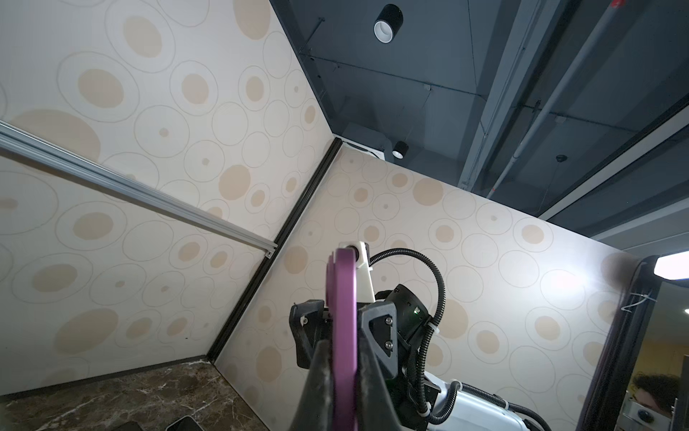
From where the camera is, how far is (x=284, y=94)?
28.73 inches

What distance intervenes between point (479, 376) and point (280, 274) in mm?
713

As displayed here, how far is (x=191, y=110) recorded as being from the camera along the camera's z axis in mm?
538

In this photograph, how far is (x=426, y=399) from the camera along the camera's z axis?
1.065 feet

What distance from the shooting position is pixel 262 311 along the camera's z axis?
92.1cm

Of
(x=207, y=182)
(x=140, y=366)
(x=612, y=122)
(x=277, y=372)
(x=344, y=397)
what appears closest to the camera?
(x=344, y=397)

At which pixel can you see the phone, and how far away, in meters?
(341, 291), 0.082 meters

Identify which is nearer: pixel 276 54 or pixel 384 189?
pixel 276 54

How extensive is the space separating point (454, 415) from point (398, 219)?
0.591 meters

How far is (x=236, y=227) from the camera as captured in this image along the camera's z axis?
0.745 metres

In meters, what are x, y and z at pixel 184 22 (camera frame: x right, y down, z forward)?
(-0.306, -0.350, 0.469)

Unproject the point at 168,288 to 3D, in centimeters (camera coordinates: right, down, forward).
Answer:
(-48.3, 19.1, 67.3)

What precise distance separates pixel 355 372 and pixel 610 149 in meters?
3.328

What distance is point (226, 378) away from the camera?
881 mm

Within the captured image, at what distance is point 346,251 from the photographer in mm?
88

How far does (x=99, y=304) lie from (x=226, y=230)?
0.307 m

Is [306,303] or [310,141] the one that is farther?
[310,141]

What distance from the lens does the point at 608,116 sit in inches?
79.35
